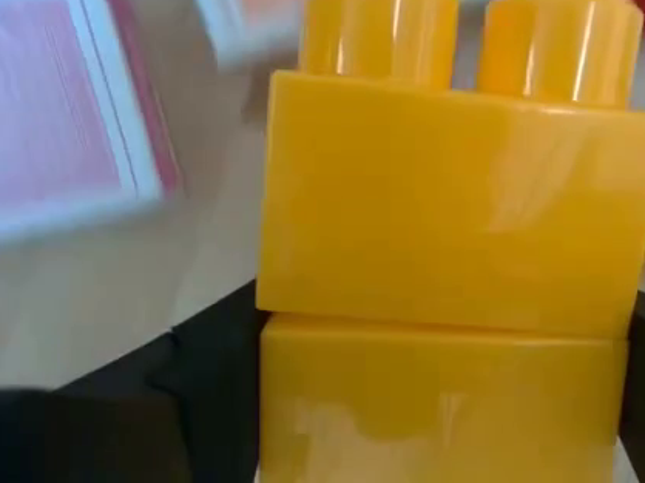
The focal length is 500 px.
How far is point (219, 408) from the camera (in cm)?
7.0
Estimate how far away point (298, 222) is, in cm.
7.7
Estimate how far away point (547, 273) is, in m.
0.078
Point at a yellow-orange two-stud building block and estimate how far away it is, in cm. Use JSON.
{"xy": [460, 199], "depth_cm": 7.6}
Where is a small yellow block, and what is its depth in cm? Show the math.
Position in the image: (401, 405)
Endpoints: (261, 398), (621, 398)
Size in pixels = 621 - 261 = 360 px
Real size: about 5.8 cm
Depth = focal length * real size / size in pixels = 500 * 5.8 / 360 = 8.1 cm
